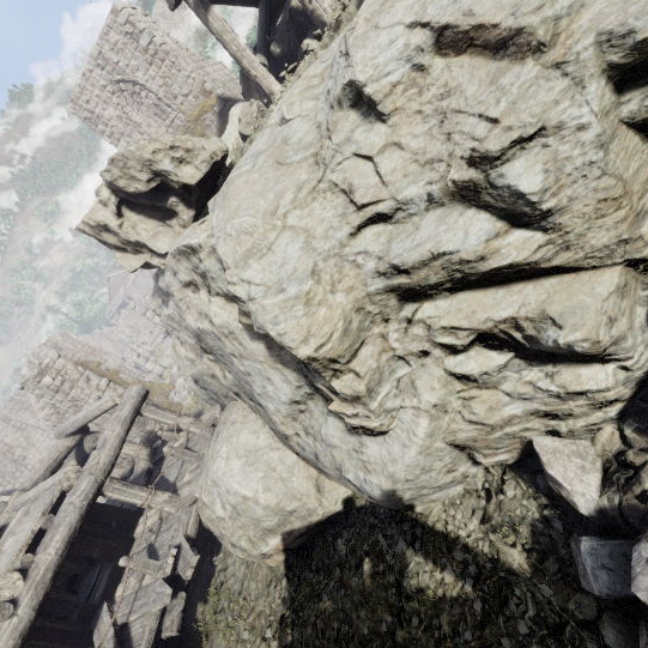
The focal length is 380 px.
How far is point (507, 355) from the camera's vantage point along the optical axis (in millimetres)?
4744

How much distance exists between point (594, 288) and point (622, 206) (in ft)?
2.68

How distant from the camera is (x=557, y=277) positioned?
4202 mm

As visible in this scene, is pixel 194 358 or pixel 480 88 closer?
pixel 480 88

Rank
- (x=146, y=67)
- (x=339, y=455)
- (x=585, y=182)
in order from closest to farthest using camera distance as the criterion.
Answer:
(x=585, y=182) < (x=339, y=455) < (x=146, y=67)

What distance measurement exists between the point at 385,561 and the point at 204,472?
4942 mm

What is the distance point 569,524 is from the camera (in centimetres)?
486

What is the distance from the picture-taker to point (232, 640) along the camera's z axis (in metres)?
8.55

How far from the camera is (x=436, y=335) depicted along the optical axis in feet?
15.9

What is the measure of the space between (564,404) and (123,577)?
1060 cm

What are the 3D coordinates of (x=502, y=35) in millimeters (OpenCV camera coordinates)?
(1671, -2713, 3495)

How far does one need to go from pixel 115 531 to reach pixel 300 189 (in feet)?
34.2

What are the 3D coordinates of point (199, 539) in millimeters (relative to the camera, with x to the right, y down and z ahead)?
(-3668, 6282, 11505)

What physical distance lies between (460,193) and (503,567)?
187 inches

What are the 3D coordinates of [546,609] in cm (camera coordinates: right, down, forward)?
(255, 325, 466)

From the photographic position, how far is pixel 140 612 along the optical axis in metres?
7.95

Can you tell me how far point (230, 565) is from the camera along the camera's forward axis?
9.85 meters

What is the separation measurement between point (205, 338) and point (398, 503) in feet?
16.1

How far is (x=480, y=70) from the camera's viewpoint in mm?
3727

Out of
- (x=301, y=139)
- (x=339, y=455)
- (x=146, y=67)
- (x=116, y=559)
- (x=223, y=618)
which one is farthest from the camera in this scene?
(x=146, y=67)

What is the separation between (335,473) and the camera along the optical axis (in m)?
6.71

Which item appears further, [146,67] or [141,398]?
[146,67]

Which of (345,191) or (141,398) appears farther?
(141,398)
